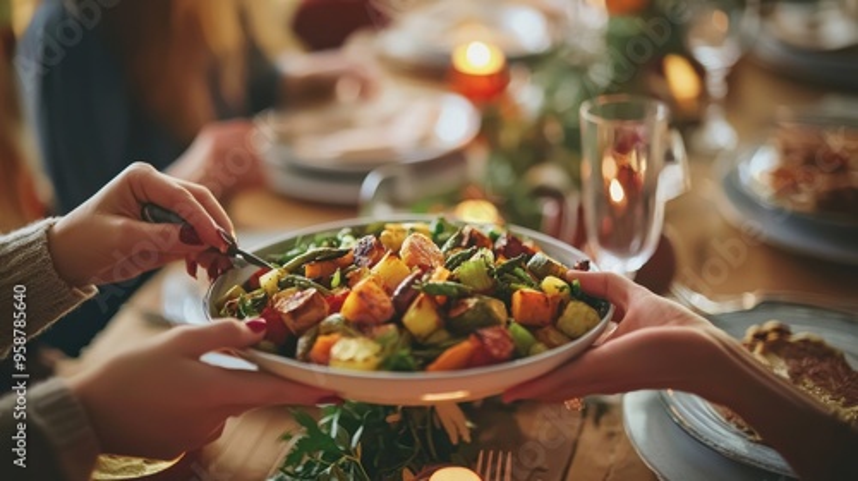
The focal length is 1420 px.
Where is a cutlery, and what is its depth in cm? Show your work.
Pixel: (175, 219)
Edges: (143, 207), (277, 267)
Apparent span = √((277 − 143)² + (267 − 207)²) = 147 px
Real span ≈ 11.5 cm
Depth = focal length × real span / apparent span = 1420 × 11.5 / 147 = 111.1 cm
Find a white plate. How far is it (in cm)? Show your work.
Pixel: (414, 380)
Edges: (208, 311), (579, 353)
Apparent span = √((579 − 208)² + (353 − 311)²) = 373 px
Real span ≈ 25.7 cm
Depth = focal length × real span / apparent span = 1420 × 25.7 / 373 = 97.8 cm
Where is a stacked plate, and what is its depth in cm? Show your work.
Pixel: (361, 140)
Edges: (265, 164), (477, 112)
Apparent span = √((477 − 265)² + (164 − 112)²) = 218 px
Real span ≈ 25.4 cm
Depth = focal length × real span / apparent span = 1420 × 25.4 / 218 = 165.4 cm
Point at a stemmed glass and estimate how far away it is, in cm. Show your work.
Pixel: (627, 177)
Edges: (623, 273), (632, 97)
Apparent span = √((632 − 623)² + (273 − 97)²) = 176 px
Real span ≈ 15.7 cm
Depth = focal length × real span / apparent span = 1420 × 15.7 / 176 = 126.7 cm
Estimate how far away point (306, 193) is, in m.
1.57
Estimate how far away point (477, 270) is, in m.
1.04
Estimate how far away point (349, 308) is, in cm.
100.4
